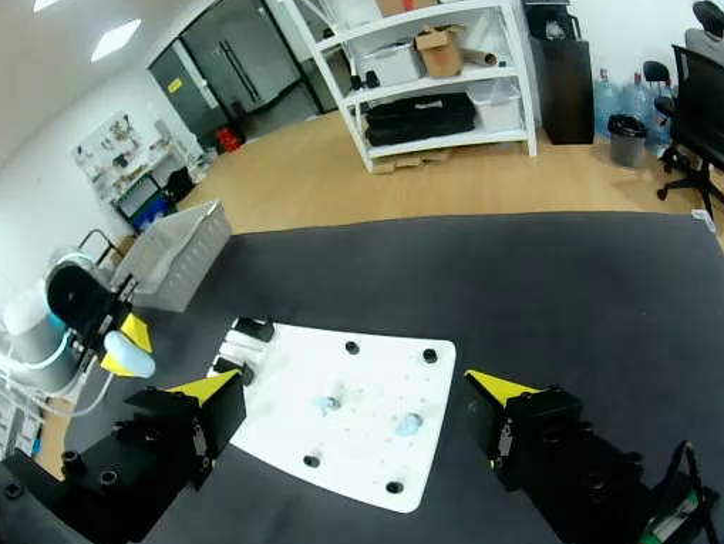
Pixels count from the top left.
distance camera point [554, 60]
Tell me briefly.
Point [554, 60] sits about 3.7 feet away.
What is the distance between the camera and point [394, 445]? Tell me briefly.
That's 0.7 feet.
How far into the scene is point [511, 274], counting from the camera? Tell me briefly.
1.0 feet or so.
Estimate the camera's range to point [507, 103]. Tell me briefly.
About 4.6 feet.
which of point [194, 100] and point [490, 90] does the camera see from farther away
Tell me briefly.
It's point [194, 100].
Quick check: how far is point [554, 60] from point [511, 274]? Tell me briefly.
roughly 5.8 feet
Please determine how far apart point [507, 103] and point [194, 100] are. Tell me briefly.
About 15.2 feet, straight-line.
